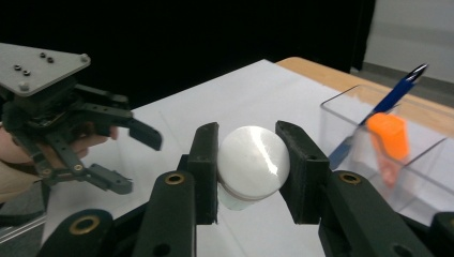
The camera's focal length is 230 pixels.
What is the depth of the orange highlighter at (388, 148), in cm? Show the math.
Real size ≈ 2.8 cm
Edge pixels: (376, 152), (408, 143)
Apparent size = √((408 − 376)² + (152 − 143)²) = 33 px
Distance from the camera = focal length × real size ÷ apparent size = 230 × 2.8 ÷ 33 = 19.5 cm
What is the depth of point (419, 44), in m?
1.352
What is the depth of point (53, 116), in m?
0.217
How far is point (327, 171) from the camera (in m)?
0.075
